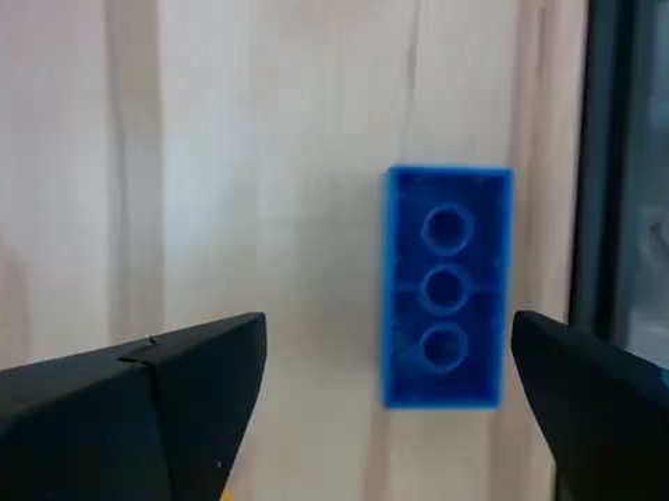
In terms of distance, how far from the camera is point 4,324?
13.7 centimetres

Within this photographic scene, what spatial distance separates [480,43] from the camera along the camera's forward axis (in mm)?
134

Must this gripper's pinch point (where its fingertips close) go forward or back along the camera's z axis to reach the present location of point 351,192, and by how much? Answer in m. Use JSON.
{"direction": "forward", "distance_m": 0.028}

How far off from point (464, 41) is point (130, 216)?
0.113 metres

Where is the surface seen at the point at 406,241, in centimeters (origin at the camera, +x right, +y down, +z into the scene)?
(1.9, -0.2, 12.1)

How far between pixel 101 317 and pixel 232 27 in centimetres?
9.5

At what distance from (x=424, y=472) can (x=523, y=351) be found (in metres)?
0.070

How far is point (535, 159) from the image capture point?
0.451 feet

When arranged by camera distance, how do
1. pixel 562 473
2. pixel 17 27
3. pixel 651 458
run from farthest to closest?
pixel 17 27 → pixel 562 473 → pixel 651 458

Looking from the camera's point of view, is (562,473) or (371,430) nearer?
(562,473)

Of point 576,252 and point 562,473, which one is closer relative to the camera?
point 562,473

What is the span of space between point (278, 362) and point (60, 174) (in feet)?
0.278

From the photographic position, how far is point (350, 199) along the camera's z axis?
0.449 ft

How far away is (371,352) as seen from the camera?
14.1cm

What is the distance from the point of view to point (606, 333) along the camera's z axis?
0.466 feet

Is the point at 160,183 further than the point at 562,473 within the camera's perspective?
Yes

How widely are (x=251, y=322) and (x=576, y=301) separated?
104 millimetres

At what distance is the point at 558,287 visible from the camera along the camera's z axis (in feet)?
0.463

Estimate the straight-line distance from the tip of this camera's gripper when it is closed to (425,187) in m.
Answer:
0.040

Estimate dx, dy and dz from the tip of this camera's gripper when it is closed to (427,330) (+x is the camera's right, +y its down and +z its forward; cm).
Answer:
(1.1, 0.2, 1.4)

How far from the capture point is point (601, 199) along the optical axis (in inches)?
5.46

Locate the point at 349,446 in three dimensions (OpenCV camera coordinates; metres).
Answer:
(0.005, 0.063, 0.144)

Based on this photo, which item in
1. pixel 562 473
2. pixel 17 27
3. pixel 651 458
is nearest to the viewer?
pixel 651 458

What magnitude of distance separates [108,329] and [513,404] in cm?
13.0

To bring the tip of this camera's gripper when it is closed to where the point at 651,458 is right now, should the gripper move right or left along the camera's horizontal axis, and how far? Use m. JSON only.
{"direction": "right", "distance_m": 0.032}

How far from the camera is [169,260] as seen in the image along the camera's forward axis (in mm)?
137

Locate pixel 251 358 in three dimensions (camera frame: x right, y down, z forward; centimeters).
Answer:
(-1.7, 2.2, 9.3)
